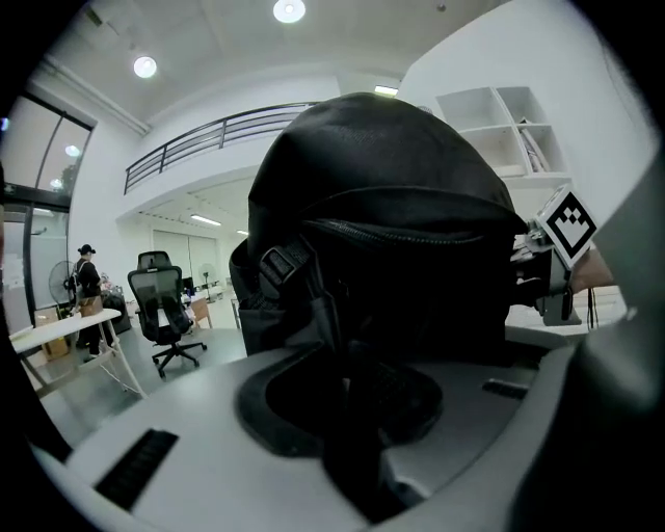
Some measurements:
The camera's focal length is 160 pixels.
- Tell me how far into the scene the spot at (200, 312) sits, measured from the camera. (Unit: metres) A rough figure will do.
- Approx. 2.15 metres
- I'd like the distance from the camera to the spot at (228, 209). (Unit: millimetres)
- Approx. 3896 millimetres
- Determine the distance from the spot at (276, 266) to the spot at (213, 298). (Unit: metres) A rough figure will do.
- Approx. 6.90 metres
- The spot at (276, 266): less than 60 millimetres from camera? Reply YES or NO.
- NO
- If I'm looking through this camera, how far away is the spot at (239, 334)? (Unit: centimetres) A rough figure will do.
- Approx. 195 centimetres
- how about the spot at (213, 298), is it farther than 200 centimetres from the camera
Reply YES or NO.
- YES
